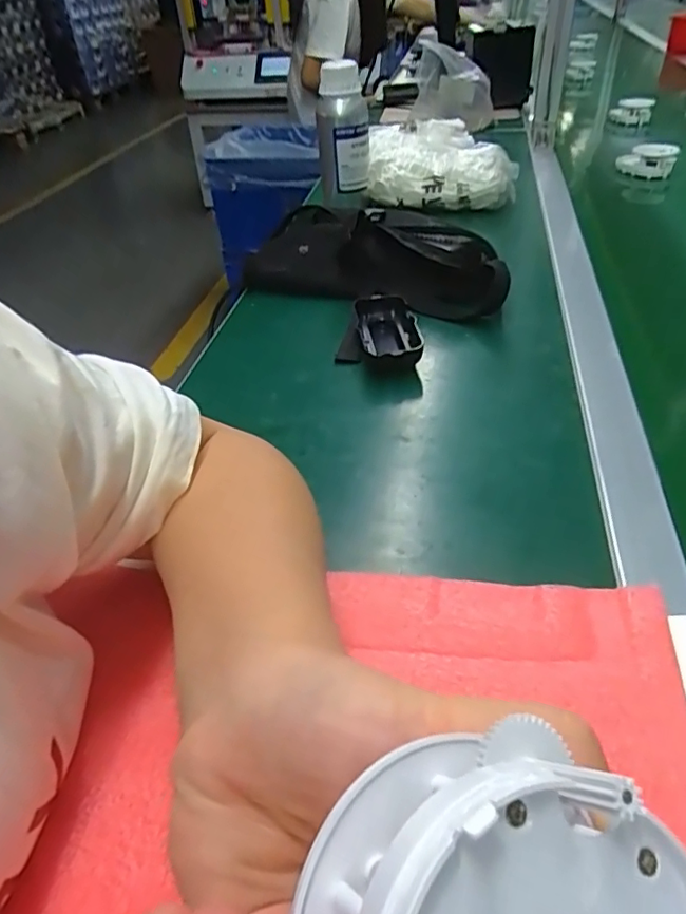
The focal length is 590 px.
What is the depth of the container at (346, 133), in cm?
87.1
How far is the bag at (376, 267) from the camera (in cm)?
66.5
